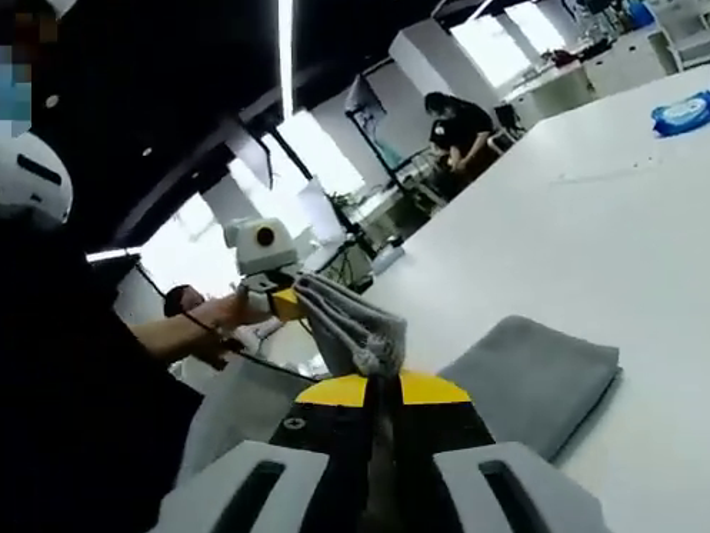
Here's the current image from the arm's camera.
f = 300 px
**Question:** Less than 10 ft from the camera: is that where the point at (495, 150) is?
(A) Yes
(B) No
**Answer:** (A)

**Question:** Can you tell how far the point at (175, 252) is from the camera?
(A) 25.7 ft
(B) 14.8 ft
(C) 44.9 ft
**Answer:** (B)

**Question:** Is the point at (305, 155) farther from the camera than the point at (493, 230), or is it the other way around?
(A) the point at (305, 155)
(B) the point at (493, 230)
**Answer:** (A)

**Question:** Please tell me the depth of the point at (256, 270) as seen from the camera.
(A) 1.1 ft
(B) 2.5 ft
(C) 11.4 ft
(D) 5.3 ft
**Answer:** (A)

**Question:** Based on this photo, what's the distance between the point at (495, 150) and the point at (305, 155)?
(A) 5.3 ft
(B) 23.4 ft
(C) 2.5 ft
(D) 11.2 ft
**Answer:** (D)

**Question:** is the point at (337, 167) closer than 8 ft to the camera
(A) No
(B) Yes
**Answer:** (A)

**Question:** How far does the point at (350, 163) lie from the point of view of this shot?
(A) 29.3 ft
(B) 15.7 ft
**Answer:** (B)

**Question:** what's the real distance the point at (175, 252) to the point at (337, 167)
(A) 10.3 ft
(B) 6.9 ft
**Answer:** (A)

